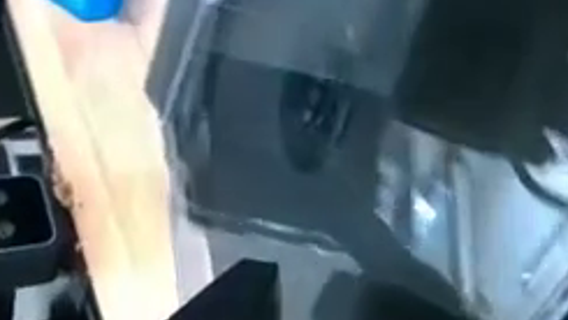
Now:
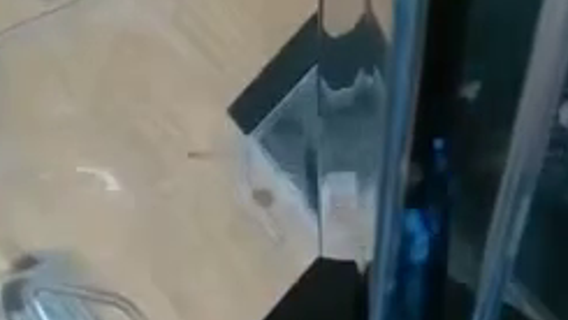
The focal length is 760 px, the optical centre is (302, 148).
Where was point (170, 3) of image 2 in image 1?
out of view
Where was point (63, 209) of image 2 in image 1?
out of view
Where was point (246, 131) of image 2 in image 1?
out of view
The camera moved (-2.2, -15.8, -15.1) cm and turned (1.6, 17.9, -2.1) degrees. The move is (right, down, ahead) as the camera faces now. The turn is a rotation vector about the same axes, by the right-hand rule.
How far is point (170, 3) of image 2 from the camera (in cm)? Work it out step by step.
In image 1: out of view, so can't triangulate
Depth by eye ≈ 28.1 cm
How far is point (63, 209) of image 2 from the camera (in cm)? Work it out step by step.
In image 1: out of view, so can't triangulate
Depth by eye ≈ 30.5 cm
